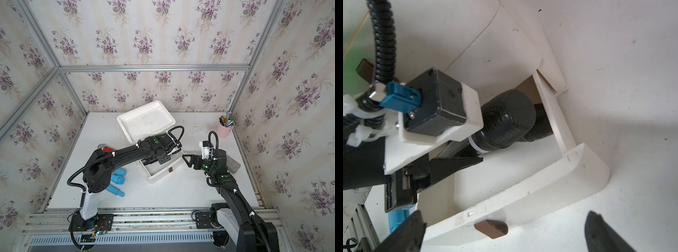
Query: I want to touch the black microphone at (507, 120). How should I move, in my own frame (inches)? A rough figure will do.
Result: 0 inches to the right / 0 inches up / 3 inches forward
